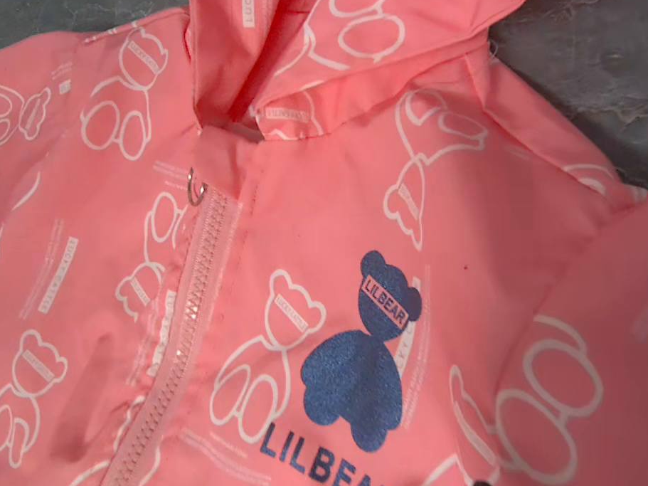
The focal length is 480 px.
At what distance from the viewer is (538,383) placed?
135 millimetres

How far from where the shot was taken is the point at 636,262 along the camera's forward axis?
13.8 centimetres

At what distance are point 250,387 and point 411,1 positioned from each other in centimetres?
16.6

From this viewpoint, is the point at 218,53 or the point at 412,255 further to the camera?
the point at 218,53

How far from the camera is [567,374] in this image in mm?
133

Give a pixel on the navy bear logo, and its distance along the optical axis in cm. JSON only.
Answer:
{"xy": [356, 361], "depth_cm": 19.3}

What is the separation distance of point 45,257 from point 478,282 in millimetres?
250

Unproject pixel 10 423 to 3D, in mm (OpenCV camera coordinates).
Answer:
(-170, 92, 273)

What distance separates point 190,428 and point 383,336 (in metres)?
0.100

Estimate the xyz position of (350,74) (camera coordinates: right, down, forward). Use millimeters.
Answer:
(12, -66, 204)

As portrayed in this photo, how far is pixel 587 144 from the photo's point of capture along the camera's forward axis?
6.74 inches

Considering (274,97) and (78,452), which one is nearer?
(274,97)

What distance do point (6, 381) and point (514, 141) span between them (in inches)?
11.48

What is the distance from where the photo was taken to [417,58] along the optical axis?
0.666ft

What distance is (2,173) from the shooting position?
322mm

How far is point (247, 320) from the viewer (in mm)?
224

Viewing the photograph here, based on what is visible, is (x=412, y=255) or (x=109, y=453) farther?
(x=109, y=453)

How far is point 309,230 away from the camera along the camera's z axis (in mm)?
217
